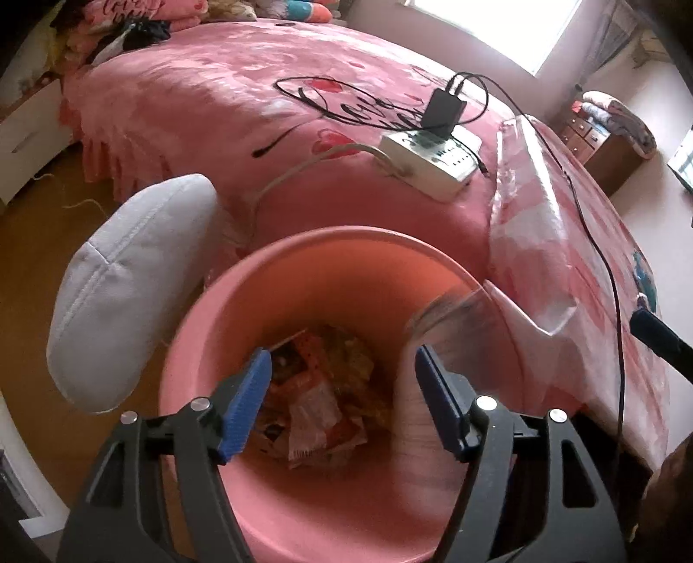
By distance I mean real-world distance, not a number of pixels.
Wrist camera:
Input: Quick check: how far is the spot at pixel (142, 179) from the spot at pixel (369, 189)?
Output: 17 inches
Input: Tell me which of the spot at pixel (369, 189) and the spot at pixel (142, 179) is more distant from the lens.
Output: The spot at pixel (142, 179)
Input: Could you tell me how far apart the spot at pixel (401, 219) and the spot at pixel (456, 134) really are?
Output: 12 inches
